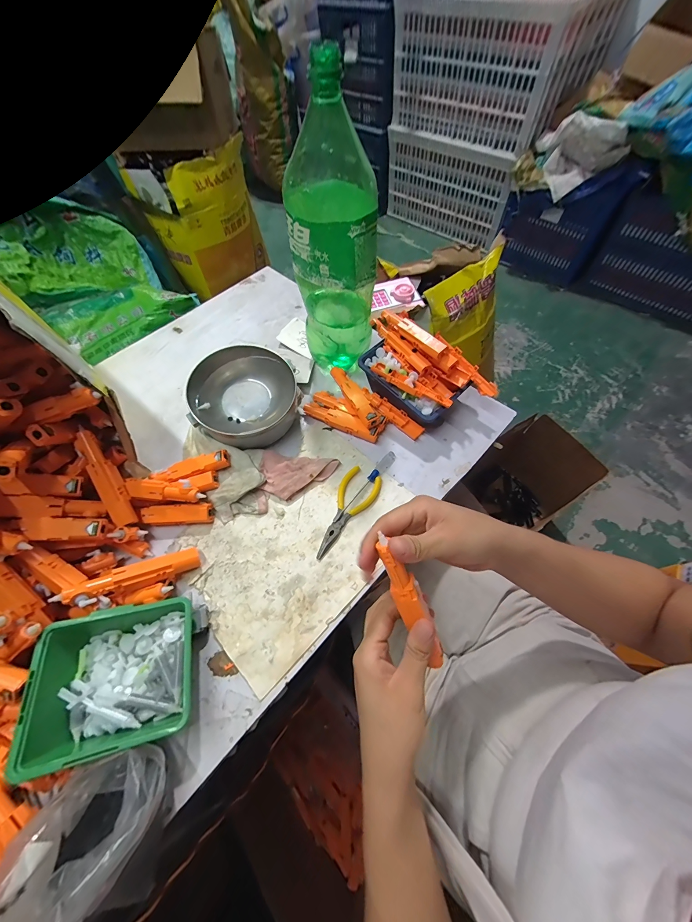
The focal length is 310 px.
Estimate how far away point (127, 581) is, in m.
0.33
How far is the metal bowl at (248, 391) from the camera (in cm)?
44.4
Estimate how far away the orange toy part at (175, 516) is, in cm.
39.4
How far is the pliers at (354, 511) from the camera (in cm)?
40.1
